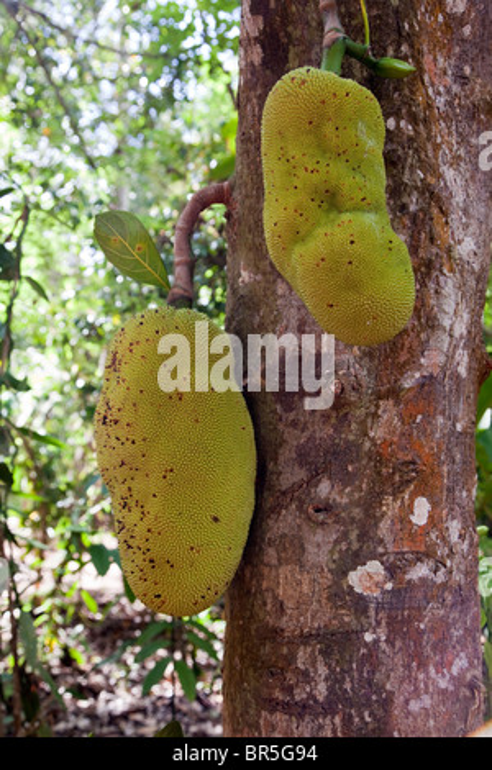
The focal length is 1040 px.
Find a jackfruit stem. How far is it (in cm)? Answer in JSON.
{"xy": [184, 240], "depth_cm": 140.7}
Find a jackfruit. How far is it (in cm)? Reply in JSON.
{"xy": [174, 464], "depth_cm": 122.6}
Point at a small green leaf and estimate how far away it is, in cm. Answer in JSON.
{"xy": [130, 248], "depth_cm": 136.4}
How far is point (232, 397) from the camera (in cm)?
125.2
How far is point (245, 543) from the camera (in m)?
1.23
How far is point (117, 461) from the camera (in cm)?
125.2
